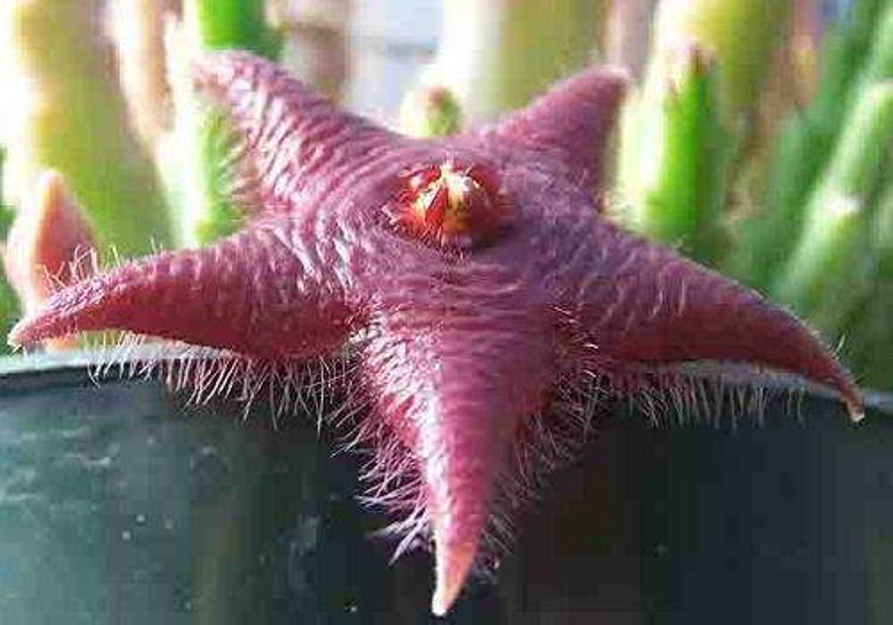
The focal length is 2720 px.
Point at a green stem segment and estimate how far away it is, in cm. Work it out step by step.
Pixel: (677, 156)
Endpoints: (677, 50), (677, 245)
Span in the image = 245 - 50 = 195 px
Actual span ≈ 2.3 cm
Depth = focal length · actual span / span in the image = 2720 · 2.3 / 195 = 32.1 cm
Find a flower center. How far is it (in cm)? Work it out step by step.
Pixel: (449, 206)
Endpoints: (388, 206), (508, 206)
Span in the image = 508 - 388 = 120 px
Actual span ≈ 1.2 cm
Depth = focal length · actual span / span in the image = 2720 · 1.2 / 120 = 27.2 cm
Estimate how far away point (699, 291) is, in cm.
26.7
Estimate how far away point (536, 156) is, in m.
0.29
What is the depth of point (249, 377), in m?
0.27
